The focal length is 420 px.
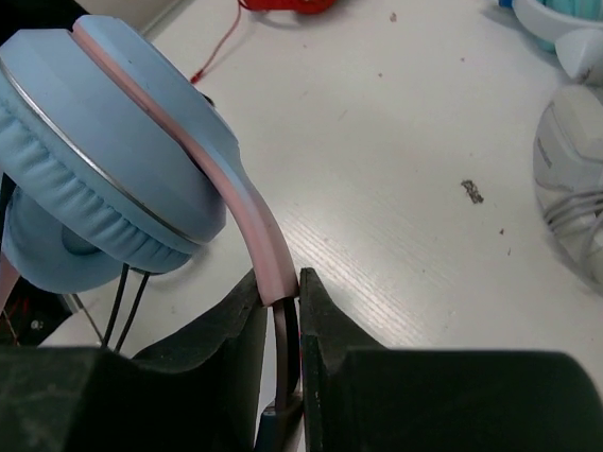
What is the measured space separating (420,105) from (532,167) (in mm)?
134

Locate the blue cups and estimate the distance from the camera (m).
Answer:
(109, 151), 0.103 m

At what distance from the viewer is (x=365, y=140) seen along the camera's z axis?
467 mm

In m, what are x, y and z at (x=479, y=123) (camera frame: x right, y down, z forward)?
(0.186, -0.107, 0.433)

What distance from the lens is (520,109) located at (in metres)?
0.424

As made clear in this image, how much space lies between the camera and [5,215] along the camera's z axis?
0.500 feet

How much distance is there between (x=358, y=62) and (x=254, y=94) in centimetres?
14.0

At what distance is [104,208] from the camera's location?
0.108m

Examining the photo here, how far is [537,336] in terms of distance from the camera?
34.2 cm

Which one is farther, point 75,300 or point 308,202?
point 75,300

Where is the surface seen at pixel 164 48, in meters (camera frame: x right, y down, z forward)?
(-0.215, -0.278, 0.644)

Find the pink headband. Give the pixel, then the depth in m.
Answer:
[265, 242], 0.114 m

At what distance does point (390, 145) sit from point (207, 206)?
1.199 feet

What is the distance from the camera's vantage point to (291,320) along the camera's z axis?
115mm

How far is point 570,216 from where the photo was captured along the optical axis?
314 mm

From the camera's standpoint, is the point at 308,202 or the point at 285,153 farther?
the point at 285,153

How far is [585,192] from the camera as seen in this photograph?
0.306 meters

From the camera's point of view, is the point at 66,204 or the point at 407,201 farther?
the point at 407,201

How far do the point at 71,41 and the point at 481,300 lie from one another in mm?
357
